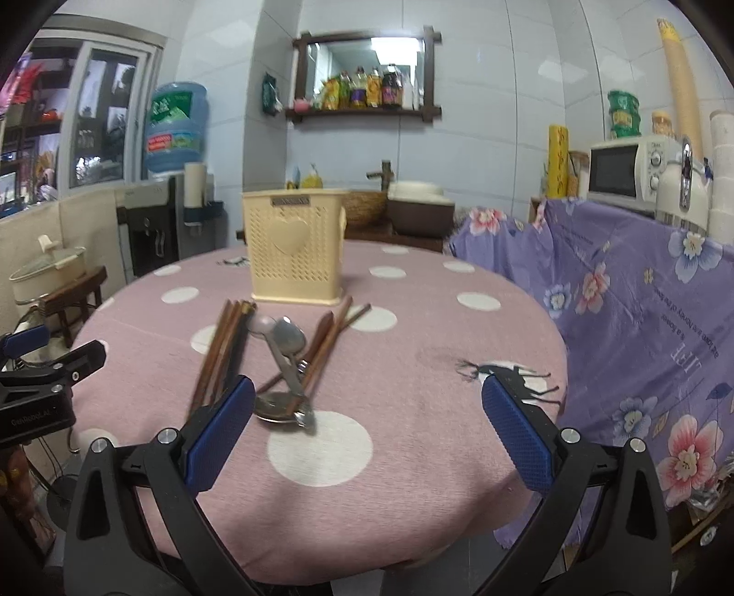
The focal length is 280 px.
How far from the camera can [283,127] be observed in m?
1.22

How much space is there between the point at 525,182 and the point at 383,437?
1.43 m

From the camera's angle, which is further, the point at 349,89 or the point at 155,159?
the point at 349,89

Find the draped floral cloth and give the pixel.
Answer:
[642, 293]

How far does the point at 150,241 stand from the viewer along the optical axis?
879 mm

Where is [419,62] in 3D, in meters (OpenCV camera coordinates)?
(0.256, -1.171, 1.036)

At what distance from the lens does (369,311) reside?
0.38 metres

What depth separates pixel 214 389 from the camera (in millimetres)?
207

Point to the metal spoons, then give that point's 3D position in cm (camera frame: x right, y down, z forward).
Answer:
(286, 339), at (-8.2, 4.4, 27.7)

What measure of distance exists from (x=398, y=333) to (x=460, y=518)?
0.22 m

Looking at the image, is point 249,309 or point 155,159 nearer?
point 249,309

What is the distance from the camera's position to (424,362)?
0.27 meters

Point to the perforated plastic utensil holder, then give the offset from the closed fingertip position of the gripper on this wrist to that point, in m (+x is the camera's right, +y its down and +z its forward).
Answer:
(294,256), offset (-0.099, -0.089, 0.238)

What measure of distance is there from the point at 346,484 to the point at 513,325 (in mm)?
297

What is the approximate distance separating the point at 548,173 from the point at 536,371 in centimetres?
116.3

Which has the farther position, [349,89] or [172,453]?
[349,89]

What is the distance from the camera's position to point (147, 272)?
0.93 meters

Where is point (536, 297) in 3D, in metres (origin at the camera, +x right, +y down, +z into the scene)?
(0.561, 0.005, 0.821)

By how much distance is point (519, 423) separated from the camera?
76 millimetres

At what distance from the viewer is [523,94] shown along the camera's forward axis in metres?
0.99
